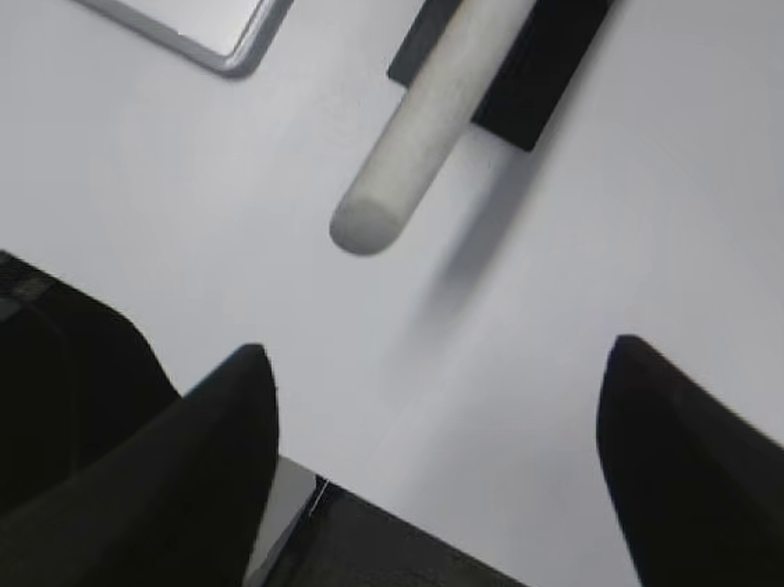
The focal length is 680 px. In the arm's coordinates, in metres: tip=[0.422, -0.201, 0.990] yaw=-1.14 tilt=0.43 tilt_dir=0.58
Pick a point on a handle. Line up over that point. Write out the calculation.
Handle: pixel (447, 92)
Going straight down, the gripper lands at: (462, 308)
Error right in the picture ≈ -0.001 m
Error up in the picture ≈ 0.068 m
Picture right, in the arm's axes = (cos(yaw), sin(yaw)) = (cos(-1.14), sin(-1.14)) = (0.418, -0.909)
Picture up, in the arm's axes = (-sin(yaw), cos(yaw)) = (0.909, 0.418)
Move = error right × picture right + error up × picture up = -0.001 × (0.418, -0.909) + 0.068 × (0.909, 0.418) = (0.061, 0.029) m
Goal = tip + move = (0.422, -0.201) + (0.061, 0.029) = (0.483, -0.172) m
Length of the move = √(0.061² + 0.029²) = 0.068 m
Lined up before moving (within 0.02 m)? 0.068 ≥ 0.02, so no
